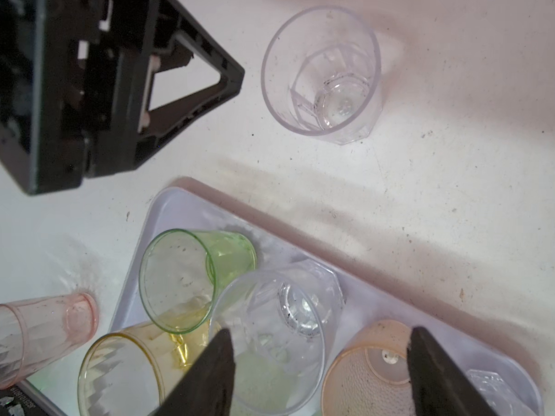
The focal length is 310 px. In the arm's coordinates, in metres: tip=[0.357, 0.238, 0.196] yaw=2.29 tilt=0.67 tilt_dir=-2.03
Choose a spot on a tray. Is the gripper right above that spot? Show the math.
Tray: pixel (179, 209)
Where the gripper would land: (383, 265)
Gap right in the image ~ -0.219 m
Gap up in the image ~ 0.046 m
Image right, in the arm's axes = (cos(yaw), sin(yaw)) = (cos(2.29), sin(2.29)) = (-0.659, 0.752)
Image up, in the arm's axes = (-sin(yaw), cos(yaw)) = (-0.752, -0.659)
Move = gap right * image right + gap up * image up = -0.219 * (-0.659, 0.752) + 0.046 * (-0.752, -0.659) = (0.110, -0.195) m
Target = tip + move = (0.357, 0.238) + (0.110, -0.195) = (0.467, 0.043) m
Length of the move = sqrt(0.110**2 + (-0.195)**2) = 0.224 m
Lined up (within 0.02 m)? 0.224 >= 0.02, so no
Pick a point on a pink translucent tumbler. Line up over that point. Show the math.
Pink translucent tumbler: pixel (33, 332)
Where the gripper would land: (383, 265)
Gap right in the image ~ -0.345 m
Gap up in the image ~ -0.070 m
Image right, in the arm's axes = (cos(yaw), sin(yaw)) = (cos(2.29), sin(2.29)) = (-0.659, 0.752)
Image up, in the arm's axes = (-sin(yaw), cos(yaw)) = (-0.752, -0.659)
Move = gap right * image right + gap up * image up = -0.345 * (-0.659, 0.752) + (-0.070) * (-0.752, -0.659) = (0.280, -0.213) m
Target = tip + move = (0.357, 0.238) + (0.280, -0.213) = (0.637, 0.025) m
Length of the move = sqrt(0.280**2 + (-0.213)**2) = 0.352 m
Already lined up (within 0.02 m)? 0.352 >= 0.02, so no
